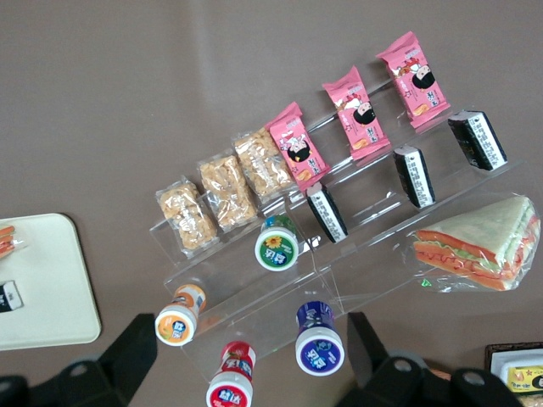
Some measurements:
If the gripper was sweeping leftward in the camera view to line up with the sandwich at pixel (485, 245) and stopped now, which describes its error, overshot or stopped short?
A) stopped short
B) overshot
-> B)
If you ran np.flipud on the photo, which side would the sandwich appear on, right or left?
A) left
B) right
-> B)
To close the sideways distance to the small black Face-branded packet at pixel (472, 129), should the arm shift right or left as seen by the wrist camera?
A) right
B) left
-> A)
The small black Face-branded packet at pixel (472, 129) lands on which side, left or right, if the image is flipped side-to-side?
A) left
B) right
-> A)
